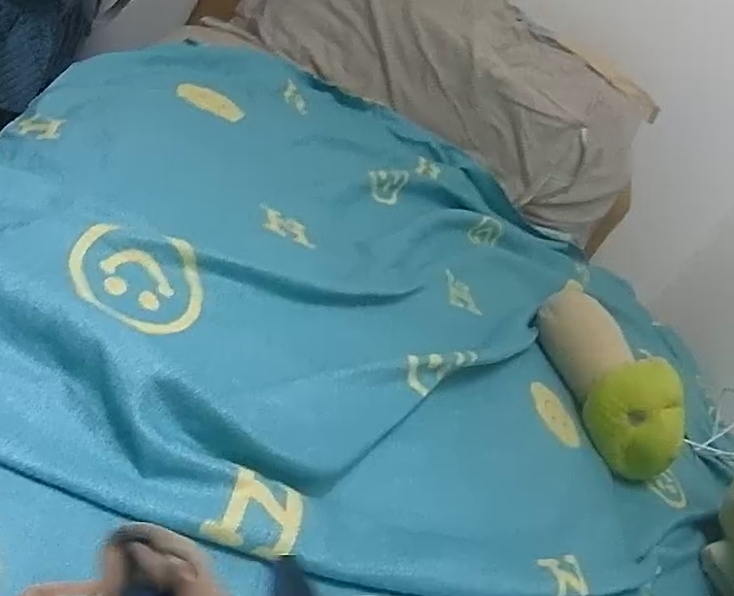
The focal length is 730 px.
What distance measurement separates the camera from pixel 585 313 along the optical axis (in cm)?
73.2

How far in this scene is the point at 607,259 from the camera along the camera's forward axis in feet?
4.985

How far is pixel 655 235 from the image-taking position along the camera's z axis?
1502 millimetres

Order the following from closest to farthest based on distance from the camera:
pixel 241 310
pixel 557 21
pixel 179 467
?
1. pixel 179 467
2. pixel 241 310
3. pixel 557 21

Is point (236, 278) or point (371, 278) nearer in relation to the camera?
point (236, 278)

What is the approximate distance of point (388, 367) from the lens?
428 millimetres

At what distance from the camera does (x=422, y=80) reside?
111.9 cm

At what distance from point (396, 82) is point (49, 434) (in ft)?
3.154

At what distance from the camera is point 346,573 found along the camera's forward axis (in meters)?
0.294

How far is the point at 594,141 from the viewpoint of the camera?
1.221 meters

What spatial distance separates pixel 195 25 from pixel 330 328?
0.893m

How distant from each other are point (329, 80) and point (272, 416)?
85.4cm

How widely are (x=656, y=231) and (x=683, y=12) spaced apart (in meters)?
0.479

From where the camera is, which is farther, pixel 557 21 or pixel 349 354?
pixel 557 21

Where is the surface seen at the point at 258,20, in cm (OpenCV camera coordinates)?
(-15.8, -45.5, 110.6)

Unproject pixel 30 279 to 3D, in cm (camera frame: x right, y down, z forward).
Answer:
(-15.2, -1.1, 30.3)

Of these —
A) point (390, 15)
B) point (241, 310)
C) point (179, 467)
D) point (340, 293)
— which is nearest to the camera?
point (179, 467)

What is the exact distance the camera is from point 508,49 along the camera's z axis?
1139 millimetres

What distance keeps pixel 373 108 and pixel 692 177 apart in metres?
0.807

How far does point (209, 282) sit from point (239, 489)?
165mm

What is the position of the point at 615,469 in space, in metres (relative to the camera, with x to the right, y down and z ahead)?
(0.244, 0.155, 0.651)

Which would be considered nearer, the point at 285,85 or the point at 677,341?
the point at 285,85

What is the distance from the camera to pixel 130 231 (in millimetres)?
403
